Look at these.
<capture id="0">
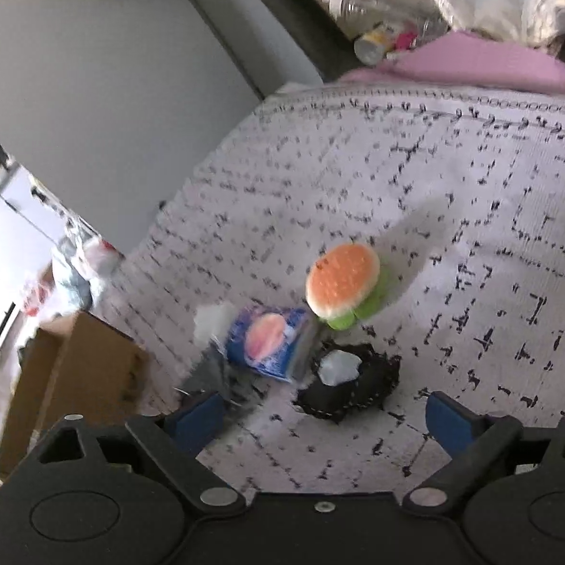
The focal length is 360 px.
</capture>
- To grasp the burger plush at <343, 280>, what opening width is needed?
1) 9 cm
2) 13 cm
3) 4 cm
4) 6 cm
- 4
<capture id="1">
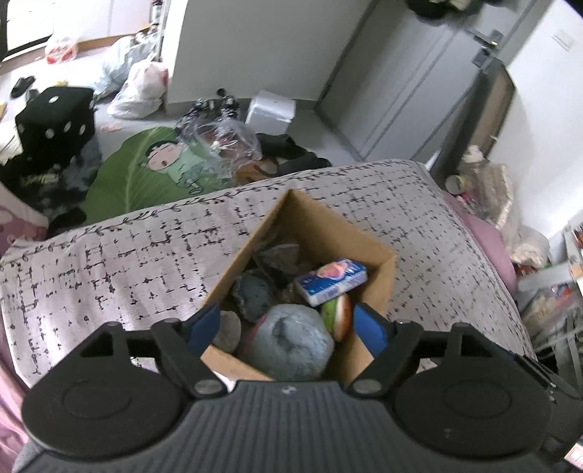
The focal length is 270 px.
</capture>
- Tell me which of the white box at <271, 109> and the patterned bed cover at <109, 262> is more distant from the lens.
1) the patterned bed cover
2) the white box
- 2
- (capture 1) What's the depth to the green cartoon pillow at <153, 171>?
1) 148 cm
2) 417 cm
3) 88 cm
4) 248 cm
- 3
